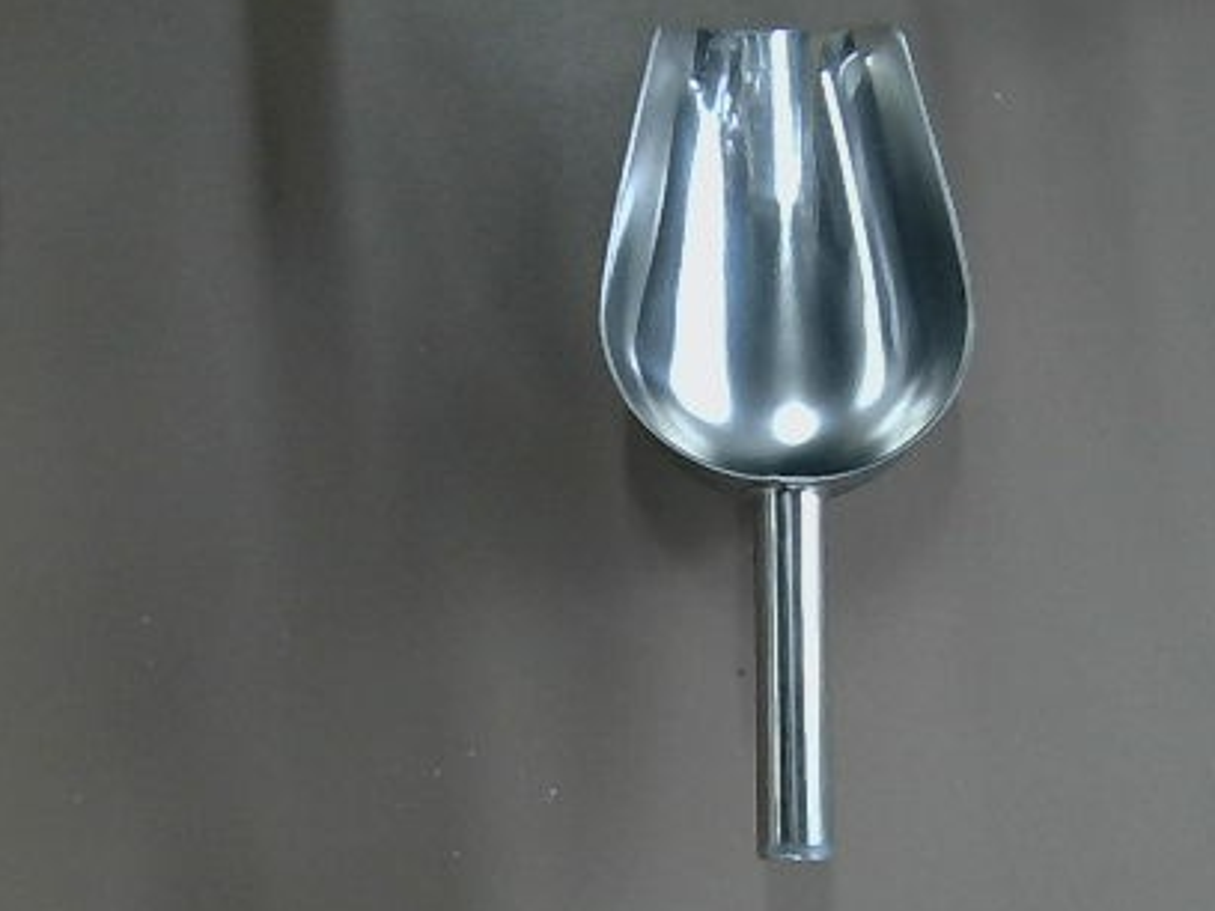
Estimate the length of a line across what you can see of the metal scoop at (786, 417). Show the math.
Real size ~ 22.9 cm
Endpoints: (786, 31), (786, 858)
Size in pixels = 858 - 31 = 827 px
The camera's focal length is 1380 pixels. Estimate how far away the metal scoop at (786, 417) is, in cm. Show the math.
Depth = focal length * real size / size in pixels = 1380 * 22.9 / 827 = 38.2 cm
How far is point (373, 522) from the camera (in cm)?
39.4
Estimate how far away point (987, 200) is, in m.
0.40
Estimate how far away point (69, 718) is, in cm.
39.1
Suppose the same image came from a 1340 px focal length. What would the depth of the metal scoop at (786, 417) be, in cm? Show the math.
Depth = focal length * real size / size in pixels = 1340 * 22.9 / 827 = 37.1 cm
